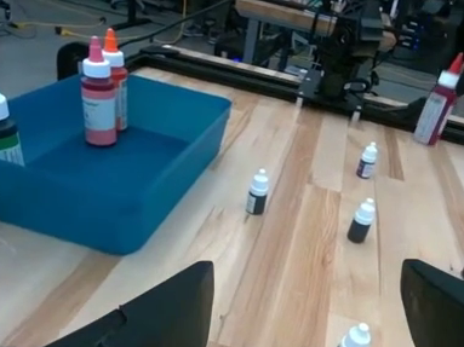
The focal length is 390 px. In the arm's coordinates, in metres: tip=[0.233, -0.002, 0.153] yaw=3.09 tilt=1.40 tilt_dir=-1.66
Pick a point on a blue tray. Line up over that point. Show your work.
Blue tray: pixel (93, 196)
Going straight down, the gripper lands: below the image
Error right in the image ~ -0.129 m
Error up in the image ~ 0.174 m
Image right, in the arm's axes = (cos(yaw), sin(yaw)) = (cos(3.09), sin(3.09)) = (-0.999, 0.052)
Image up, in the arm's axes = (-sin(yaw), cos(yaw)) = (-0.052, -0.999)
Move = error right * image right + error up * image up = -0.129 * (-0.999, 0.052) + 0.174 * (-0.052, -0.999) = (0.120, -0.181) m
Target = tip + move = (0.233, -0.002) + (0.120, -0.181) = (0.353, -0.183) m
Distance to move = sqrt(0.120**2 + (-0.181)**2) = 0.217 m
Lined up before moving (within 0.02 m)? 0.217 >= 0.02, so no
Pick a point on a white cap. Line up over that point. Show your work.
White cap: pixel (354, 345)
Going straight down, the gripper lands: below the image
Error right in the image ~ 0.066 m
Error up in the image ~ 0.092 m
Image right, in the arm's axes = (cos(yaw), sin(yaw)) = (cos(3.09), sin(3.09)) = (-0.999, 0.052)
Image up, in the arm's axes = (-sin(yaw), cos(yaw)) = (-0.052, -0.999)
Move = error right * image right + error up * image up = 0.066 * (-0.999, 0.052) + 0.092 * (-0.052, -0.999) = (-0.071, -0.088) m
Target = tip + move = (0.233, -0.002) + (-0.071, -0.088) = (0.162, -0.090) m
Distance to move = sqrt((-0.071)**2 + (-0.088)**2) = 0.113 m
Lined up before moving (within 0.02 m)? 0.113 >= 0.02, so no
